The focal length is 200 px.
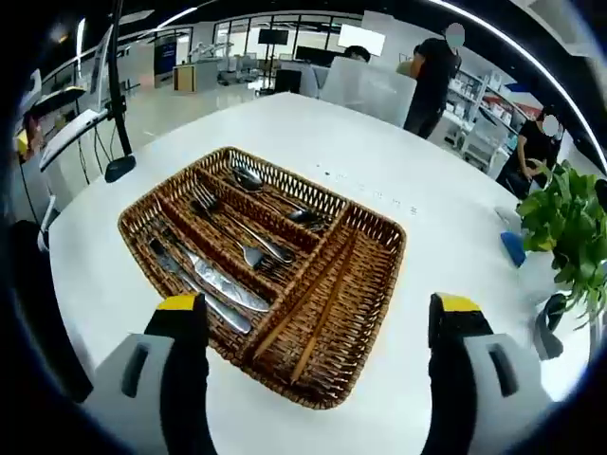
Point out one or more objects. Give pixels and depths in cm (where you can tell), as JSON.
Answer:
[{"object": "potted plant", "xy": [564, 227]}, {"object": "wicker tray", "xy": [375, 246], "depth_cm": 28.9}]

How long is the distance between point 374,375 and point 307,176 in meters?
0.356

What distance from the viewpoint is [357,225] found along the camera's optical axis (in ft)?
0.989

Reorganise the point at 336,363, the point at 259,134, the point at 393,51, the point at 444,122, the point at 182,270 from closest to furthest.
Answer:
the point at 336,363
the point at 182,270
the point at 259,134
the point at 444,122
the point at 393,51

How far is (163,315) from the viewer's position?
0.065 m

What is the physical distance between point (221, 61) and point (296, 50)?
6.456 feet

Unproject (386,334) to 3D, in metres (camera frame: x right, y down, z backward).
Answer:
(0.088, 0.151, -0.200)

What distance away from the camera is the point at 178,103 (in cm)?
305.0

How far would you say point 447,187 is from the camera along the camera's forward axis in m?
0.489

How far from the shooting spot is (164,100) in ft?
10.547

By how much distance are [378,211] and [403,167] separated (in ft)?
0.769

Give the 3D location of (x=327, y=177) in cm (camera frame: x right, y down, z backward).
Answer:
(2.7, -6.8, -40.5)

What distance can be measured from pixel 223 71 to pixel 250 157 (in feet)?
18.335

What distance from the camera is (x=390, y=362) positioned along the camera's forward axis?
172 mm

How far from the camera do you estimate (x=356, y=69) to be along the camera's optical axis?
2.636 ft

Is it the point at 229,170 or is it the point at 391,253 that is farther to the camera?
the point at 229,170

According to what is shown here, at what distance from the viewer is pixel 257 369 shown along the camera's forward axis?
0.151 metres

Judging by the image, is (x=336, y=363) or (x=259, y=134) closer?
(x=336, y=363)
